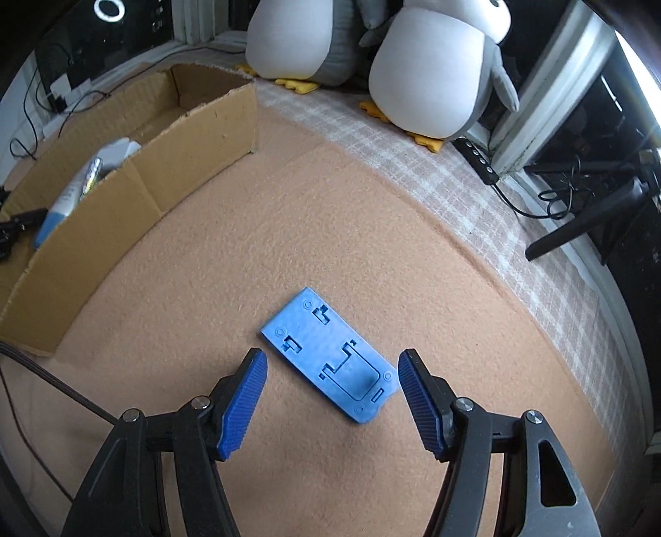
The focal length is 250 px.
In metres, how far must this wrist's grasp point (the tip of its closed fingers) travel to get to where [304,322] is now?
0.024

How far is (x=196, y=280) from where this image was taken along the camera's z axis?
0.462 feet

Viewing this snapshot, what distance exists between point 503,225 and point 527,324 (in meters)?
0.101

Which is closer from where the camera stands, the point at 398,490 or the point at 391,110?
the point at 398,490

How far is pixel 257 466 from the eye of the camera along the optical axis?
0.354ft

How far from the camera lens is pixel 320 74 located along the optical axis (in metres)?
0.225

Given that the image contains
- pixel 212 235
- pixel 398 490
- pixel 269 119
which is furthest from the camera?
pixel 269 119

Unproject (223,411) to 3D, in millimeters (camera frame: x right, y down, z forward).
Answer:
(-35, 40, 70)

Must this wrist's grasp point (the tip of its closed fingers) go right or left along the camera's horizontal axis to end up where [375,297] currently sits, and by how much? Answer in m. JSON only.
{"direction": "right", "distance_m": 0.025}

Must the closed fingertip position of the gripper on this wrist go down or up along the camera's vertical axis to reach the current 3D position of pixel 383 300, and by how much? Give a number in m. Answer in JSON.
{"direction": "up", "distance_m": 0.028}

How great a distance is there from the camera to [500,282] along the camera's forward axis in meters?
0.176

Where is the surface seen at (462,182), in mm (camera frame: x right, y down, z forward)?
(132, -105, 217)

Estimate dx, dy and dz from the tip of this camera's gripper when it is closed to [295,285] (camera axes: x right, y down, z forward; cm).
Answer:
(-2.2, -3.7, 2.0)

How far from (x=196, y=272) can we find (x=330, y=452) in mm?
131

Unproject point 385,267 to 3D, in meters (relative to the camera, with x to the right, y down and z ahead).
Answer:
(0.035, -0.013, 0.163)

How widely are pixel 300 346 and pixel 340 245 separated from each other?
0.071 m

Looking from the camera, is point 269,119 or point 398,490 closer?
point 398,490

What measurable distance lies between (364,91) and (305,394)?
0.356m

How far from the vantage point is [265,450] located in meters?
0.112

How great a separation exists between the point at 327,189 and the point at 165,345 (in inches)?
6.03

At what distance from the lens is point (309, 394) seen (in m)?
0.128

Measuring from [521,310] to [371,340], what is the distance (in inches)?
5.38

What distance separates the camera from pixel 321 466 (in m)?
0.113

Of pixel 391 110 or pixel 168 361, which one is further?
pixel 391 110

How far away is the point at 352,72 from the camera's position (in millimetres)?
226

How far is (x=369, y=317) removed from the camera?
149 mm

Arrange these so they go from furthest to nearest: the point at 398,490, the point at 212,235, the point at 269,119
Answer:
the point at 269,119, the point at 212,235, the point at 398,490
